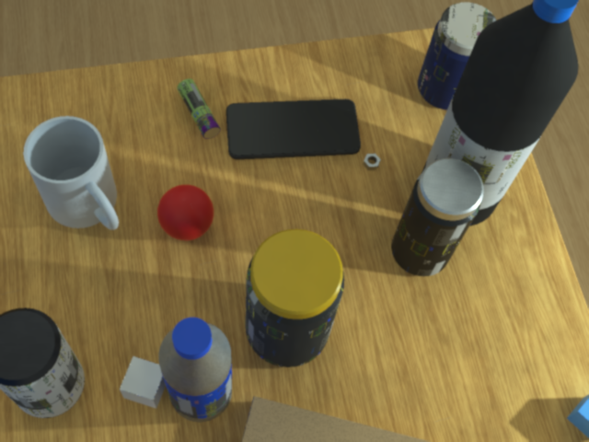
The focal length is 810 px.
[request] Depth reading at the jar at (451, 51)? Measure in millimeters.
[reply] 843 millimeters
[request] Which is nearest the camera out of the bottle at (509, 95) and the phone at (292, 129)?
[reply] the bottle
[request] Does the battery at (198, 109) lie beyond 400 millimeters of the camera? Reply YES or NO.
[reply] YES
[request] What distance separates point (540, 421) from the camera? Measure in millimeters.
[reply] 779 millimeters
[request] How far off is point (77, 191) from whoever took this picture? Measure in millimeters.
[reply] 770 millimeters
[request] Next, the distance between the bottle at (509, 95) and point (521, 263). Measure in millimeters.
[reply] 251 millimeters
